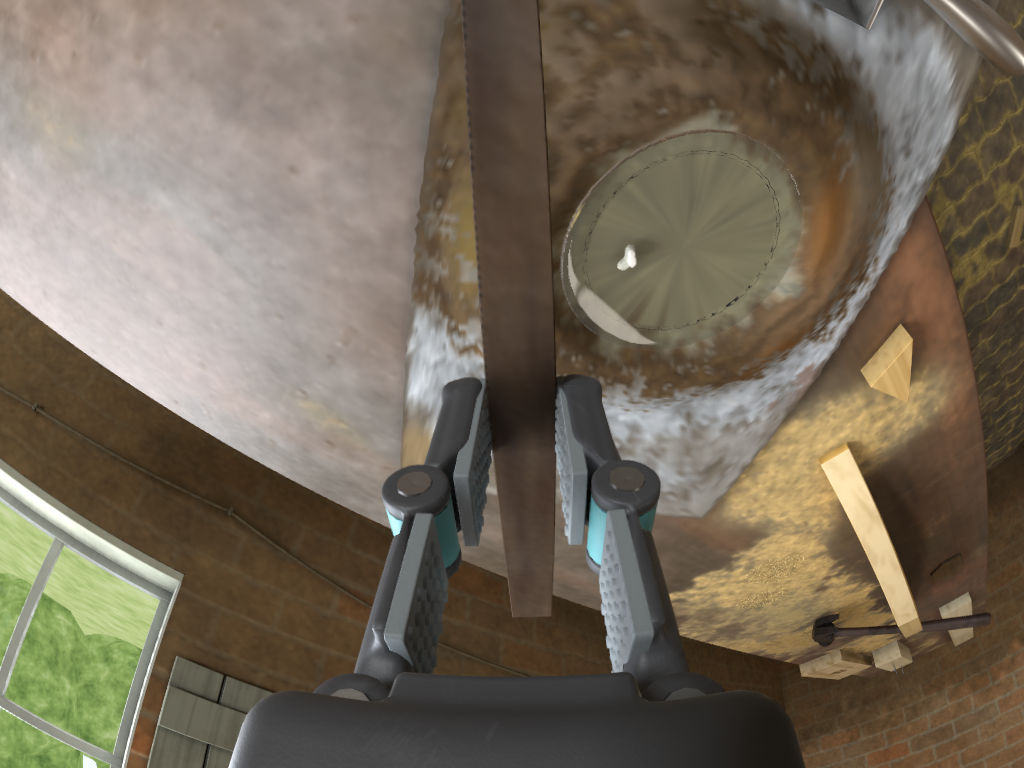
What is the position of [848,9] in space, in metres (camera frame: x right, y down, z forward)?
(0.126, -0.140, 0.113)

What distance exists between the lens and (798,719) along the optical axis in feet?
6.061

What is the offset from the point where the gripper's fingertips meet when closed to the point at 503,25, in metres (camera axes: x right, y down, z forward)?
(-0.005, -0.086, -0.057)

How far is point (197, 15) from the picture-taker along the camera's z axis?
0.138 meters

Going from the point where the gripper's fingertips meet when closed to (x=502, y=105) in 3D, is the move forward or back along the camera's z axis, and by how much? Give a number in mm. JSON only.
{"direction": "back", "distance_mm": 47}

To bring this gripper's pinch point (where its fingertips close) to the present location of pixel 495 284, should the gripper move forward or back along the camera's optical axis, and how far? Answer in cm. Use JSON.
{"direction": "back", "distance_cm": 2.0}

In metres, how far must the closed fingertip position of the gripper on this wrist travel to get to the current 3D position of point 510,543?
0.067

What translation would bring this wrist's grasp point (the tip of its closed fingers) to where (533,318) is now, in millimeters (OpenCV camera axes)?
(2, -32, -14)

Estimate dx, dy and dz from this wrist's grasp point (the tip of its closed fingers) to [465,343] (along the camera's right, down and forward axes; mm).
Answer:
(-27, -37, 118)

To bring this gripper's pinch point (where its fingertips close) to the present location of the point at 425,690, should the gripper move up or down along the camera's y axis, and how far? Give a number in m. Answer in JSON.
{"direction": "down", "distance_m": 0.024}

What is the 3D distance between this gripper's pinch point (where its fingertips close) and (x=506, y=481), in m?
0.030

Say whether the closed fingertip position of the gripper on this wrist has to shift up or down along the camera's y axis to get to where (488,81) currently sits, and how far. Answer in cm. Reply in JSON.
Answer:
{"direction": "up", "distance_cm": 7.7}

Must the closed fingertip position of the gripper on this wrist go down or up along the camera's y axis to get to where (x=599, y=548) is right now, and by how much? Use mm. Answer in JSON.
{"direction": "down", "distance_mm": 21}

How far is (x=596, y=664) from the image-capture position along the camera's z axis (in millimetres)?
1335

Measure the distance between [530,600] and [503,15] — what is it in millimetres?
223

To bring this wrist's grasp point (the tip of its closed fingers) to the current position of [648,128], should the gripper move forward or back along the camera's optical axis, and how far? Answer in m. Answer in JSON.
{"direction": "forward", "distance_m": 0.030}

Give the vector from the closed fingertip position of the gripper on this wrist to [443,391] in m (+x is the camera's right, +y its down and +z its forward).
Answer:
(-0.022, -0.014, 0.001)

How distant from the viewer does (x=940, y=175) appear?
82.6cm
